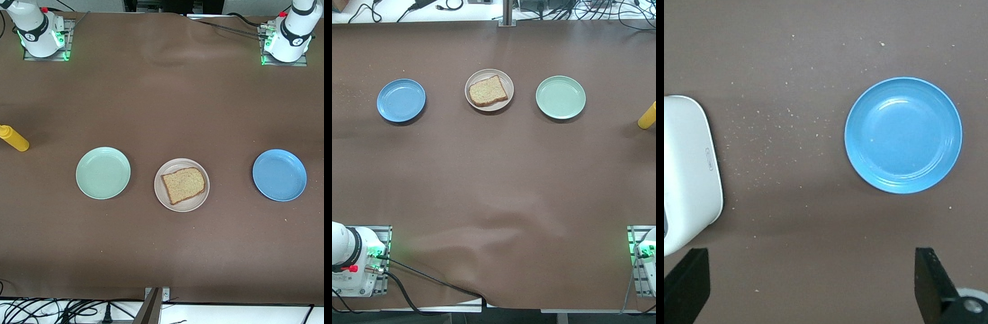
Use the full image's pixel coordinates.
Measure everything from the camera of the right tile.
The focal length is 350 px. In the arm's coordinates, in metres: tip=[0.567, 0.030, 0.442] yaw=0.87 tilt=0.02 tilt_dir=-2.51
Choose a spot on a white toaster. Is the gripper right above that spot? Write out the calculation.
White toaster: at (679, 146)
Where the gripper would land: (835, 138)
Error right in the picture: about -0.214 m
Error up in the picture: about 0.008 m (measured parallel to the ground, though from here the point appears below the landing spot)
Picture right, in the arm's axes = (cos(yaw), sin(yaw)) = (cos(0.87), sin(0.87)) = (0.645, 0.764)
Picture up, in the arm's axes = (-sin(yaw), cos(yaw)) = (-0.764, 0.645)
Move = error right * picture right + error up * picture up = -0.214 * (0.645, 0.764) + 0.008 * (-0.764, 0.645) = (-0.144, -0.158) m
Target = tip + move = (0.567, 0.030) + (-0.144, -0.158) = (0.423, -0.128) m
Distance to move = sqrt((-0.144)^2 + (-0.158)^2) = 0.214 m
Lined up (within 0.02 m)? 0.214 >= 0.02, so no
